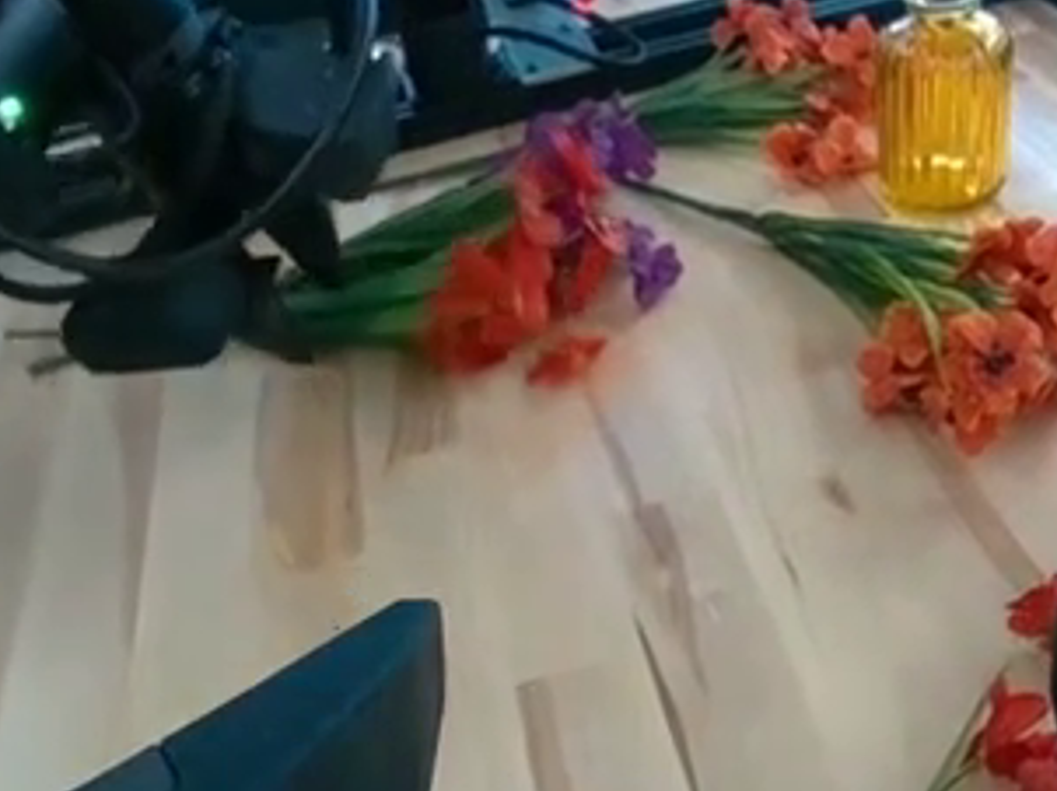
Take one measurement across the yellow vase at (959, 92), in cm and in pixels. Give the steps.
Actual size ~ 6.0 cm
Edge pixels: (876, 92), (1009, 92)
Size in pixels = 1009 - 876 = 133 px
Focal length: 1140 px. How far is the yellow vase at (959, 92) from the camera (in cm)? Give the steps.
Depth = focal length * actual size / size in pixels = 1140 * 6.0 / 133 = 51.4 cm
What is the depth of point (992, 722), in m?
0.314
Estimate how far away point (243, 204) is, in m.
0.435
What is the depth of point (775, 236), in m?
0.536
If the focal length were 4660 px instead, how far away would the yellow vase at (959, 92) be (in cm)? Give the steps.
Depth = focal length * actual size / size in pixels = 4660 * 6.0 / 133 = 210.2 cm
